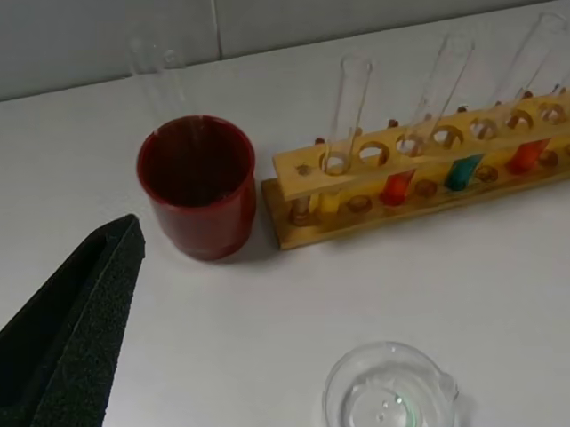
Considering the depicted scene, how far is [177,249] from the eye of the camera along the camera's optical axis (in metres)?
0.47

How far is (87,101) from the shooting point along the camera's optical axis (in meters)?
0.55

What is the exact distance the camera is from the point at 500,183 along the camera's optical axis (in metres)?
0.49

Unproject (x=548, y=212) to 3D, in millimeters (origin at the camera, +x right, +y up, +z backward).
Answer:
(230, 1, -488)

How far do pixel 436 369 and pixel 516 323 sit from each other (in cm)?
7.8

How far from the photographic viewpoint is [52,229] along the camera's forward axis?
1.591ft

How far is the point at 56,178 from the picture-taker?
51.0 cm

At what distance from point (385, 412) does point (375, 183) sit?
18.7 cm

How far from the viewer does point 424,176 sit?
1.603 feet

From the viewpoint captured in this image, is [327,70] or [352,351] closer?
[352,351]

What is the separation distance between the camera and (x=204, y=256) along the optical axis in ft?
1.50

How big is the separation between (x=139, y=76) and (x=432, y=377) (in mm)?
384

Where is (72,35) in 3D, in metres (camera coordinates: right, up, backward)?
(-0.182, 0.153, -0.515)

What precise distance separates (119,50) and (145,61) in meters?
0.03

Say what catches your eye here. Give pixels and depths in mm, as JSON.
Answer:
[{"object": "dish", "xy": [390, 420], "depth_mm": 400}]

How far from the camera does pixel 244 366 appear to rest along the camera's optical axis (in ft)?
1.39

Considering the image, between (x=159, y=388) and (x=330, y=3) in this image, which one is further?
(x=330, y=3)

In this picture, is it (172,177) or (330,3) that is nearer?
(172,177)
